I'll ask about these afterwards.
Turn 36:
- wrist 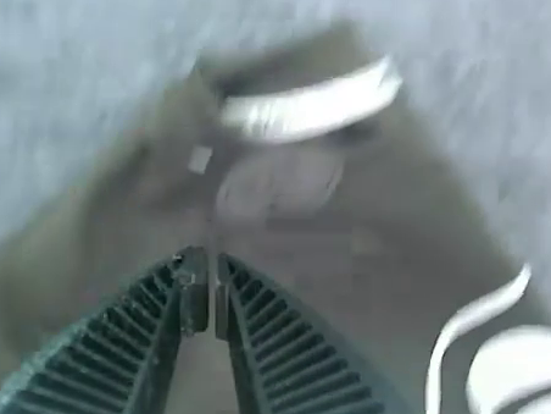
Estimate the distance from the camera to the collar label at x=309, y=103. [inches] 6.3
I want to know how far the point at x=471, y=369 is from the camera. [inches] 7.3
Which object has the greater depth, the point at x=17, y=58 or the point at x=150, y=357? point at x=17, y=58
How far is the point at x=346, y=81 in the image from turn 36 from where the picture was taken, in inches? 6.4
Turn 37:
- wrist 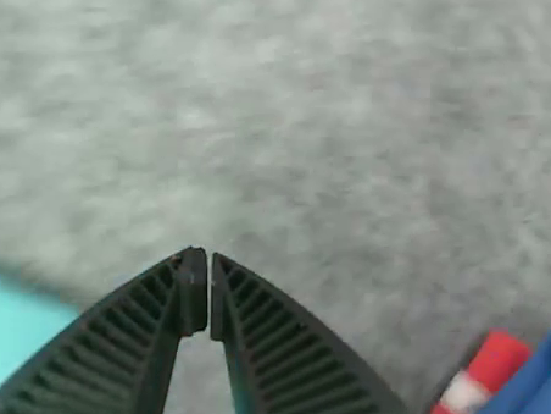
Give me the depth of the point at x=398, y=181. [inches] 6.3
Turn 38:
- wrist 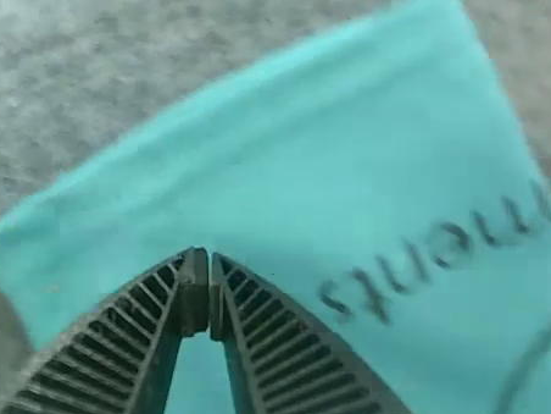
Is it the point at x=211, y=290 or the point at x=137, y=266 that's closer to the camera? point at x=211, y=290
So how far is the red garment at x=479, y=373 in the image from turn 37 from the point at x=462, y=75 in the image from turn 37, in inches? 3.4
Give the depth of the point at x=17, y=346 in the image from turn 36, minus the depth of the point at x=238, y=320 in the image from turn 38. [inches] 2.0
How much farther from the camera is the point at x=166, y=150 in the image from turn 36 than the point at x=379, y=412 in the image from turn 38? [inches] 2.8
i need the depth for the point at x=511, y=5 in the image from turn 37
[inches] 6.2
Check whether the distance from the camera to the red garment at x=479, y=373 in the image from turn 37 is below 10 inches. yes
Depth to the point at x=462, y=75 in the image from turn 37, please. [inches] 6.3
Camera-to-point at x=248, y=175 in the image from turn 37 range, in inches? 5.9
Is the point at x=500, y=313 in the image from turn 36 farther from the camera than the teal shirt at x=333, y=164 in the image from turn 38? yes
